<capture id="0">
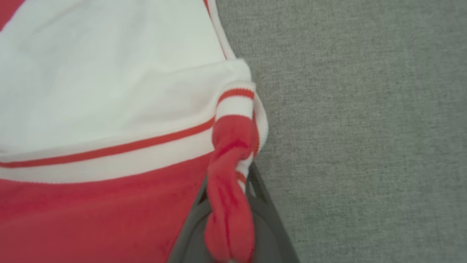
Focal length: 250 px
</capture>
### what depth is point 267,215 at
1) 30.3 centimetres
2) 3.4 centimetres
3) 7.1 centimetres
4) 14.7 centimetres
3)

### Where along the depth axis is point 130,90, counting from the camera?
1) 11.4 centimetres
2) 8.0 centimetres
1)

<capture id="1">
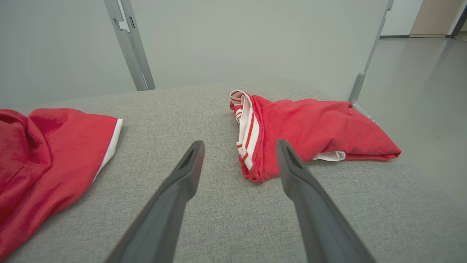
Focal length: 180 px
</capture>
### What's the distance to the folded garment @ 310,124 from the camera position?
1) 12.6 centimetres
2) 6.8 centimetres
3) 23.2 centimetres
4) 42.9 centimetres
3)

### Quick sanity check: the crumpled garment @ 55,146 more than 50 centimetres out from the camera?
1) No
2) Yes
1)

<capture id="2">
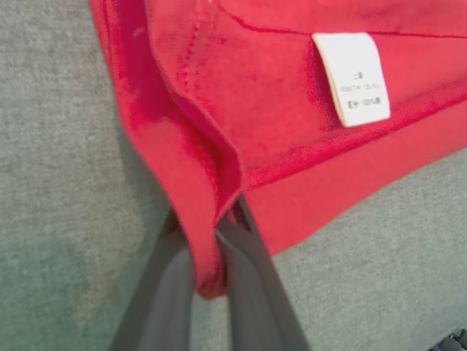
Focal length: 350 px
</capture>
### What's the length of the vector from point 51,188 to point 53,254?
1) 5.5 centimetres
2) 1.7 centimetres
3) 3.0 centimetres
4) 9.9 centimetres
2)

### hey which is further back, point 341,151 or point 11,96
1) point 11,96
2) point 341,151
2)

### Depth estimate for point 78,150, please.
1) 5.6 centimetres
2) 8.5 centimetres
2)

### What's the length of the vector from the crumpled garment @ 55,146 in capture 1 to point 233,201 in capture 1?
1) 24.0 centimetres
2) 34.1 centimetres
1)

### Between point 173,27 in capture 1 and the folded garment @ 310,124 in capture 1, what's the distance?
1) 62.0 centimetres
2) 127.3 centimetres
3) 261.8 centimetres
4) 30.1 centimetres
1)

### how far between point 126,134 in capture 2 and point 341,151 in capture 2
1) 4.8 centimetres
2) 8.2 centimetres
2)

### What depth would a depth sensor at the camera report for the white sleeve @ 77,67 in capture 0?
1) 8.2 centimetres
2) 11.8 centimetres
2)

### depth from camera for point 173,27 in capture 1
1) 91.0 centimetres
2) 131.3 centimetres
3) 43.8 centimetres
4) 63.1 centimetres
4)

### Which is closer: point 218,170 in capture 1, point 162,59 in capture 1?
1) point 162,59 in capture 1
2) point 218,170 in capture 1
2)

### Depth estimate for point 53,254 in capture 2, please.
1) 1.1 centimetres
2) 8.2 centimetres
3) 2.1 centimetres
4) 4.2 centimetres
2)

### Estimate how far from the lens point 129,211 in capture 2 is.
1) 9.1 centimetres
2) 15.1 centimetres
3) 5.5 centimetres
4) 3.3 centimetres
1)

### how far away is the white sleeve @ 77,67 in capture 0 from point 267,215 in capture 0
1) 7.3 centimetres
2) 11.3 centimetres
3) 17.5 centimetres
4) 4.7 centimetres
2)

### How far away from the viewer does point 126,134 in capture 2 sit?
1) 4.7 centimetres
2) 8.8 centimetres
2)

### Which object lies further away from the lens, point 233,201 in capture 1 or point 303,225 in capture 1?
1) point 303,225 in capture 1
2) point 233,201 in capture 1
2)

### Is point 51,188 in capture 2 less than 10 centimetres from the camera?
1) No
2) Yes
2)

